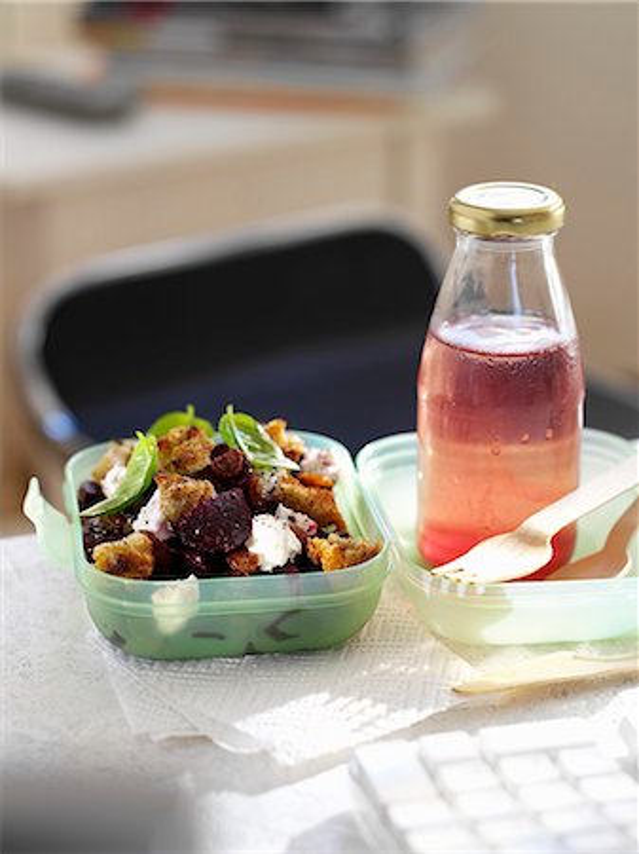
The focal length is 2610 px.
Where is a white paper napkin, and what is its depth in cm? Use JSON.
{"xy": [294, 691], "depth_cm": 91.6}
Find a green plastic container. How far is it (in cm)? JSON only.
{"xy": [222, 596], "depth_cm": 91.4}
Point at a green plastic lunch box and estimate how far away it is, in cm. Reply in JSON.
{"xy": [344, 589], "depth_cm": 92.2}
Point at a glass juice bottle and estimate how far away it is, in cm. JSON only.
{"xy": [497, 376], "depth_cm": 95.4}
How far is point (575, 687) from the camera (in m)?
0.929
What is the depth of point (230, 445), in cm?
95.8
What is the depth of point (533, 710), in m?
0.915
